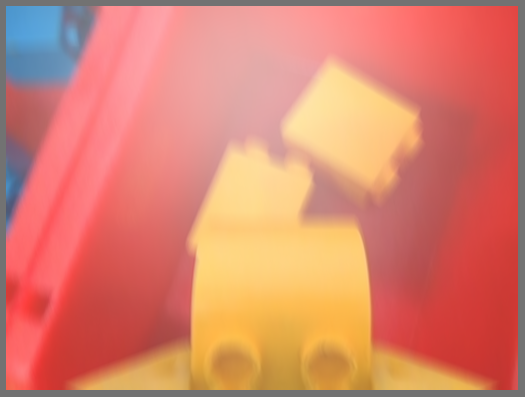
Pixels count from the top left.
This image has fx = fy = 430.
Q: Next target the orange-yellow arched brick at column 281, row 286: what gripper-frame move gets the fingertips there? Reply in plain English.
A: 1 millimeter to the left, 26 millimeters up and 6 millimeters back in the hand's frame.
